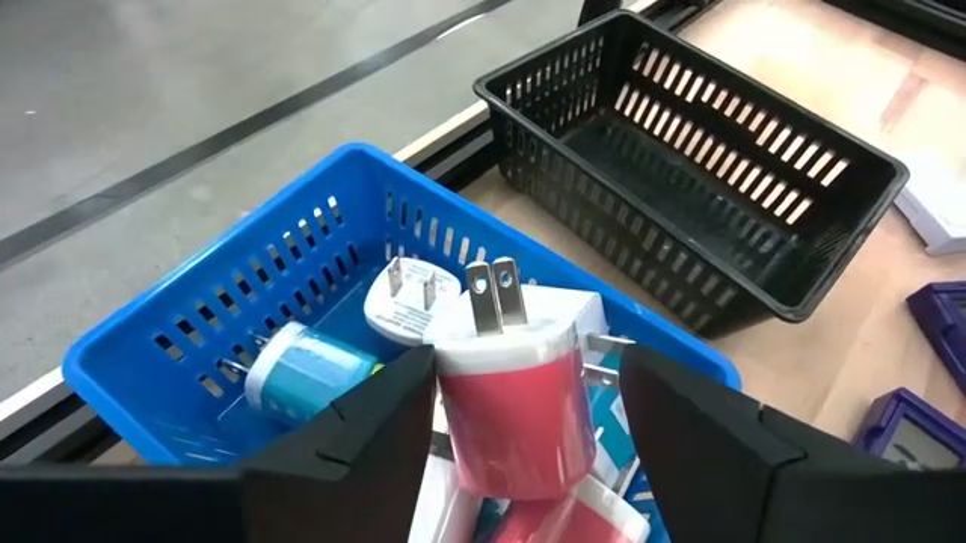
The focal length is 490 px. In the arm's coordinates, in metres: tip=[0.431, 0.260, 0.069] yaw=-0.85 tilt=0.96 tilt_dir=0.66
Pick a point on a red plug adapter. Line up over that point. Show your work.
Red plug adapter: pixel (513, 408)
Spot straight below the gripper: (532, 361)
Gap right in the image ~ -0.005 m
Gap up in the image ~ -0.012 m
Image right, in the arm's axes = (cos(yaw), sin(yaw)) = (cos(-0.85), sin(-0.85)) = (0.660, -0.751)
Image up, in the arm's axes = (-sin(yaw), cos(yaw)) = (0.751, 0.660)
Move = gap right * image right + gap up * image up = -0.005 * (0.660, -0.751) + (-0.012) * (0.751, 0.660) = (-0.012, -0.004) m
Target = tip + move = (0.431, 0.260) + (-0.012, -0.004) = (0.419, 0.256) m
Length of the move = sqrt((-0.012)**2 + (-0.004)**2) = 0.013 m
Lined up to begin with (within 0.02 m)? 0.013 < 0.02, so yes
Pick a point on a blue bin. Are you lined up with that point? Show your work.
Blue bin: pixel (196, 323)
Spot straight below the gripper: (532, 361)
Gap right in the image ~ -0.097 m
Gap up in the image ~ 0.027 m
Image right, in the arm's axes = (cos(yaw), sin(yaw)) = (cos(-0.85), sin(-0.85)) = (0.660, -0.751)
Image up, in the arm's axes = (-sin(yaw), cos(yaw)) = (0.751, 0.660)
Move = gap right * image right + gap up * image up = -0.097 * (0.660, -0.751) + 0.027 * (0.751, 0.660) = (-0.044, 0.091) m
Target = tip + move = (0.431, 0.260) + (-0.044, 0.091) = (0.387, 0.351) m
Length of the move = sqrt((-0.044)**2 + 0.091**2) = 0.101 m
Lined up (within 0.02 m)? 0.101 >= 0.02, so no
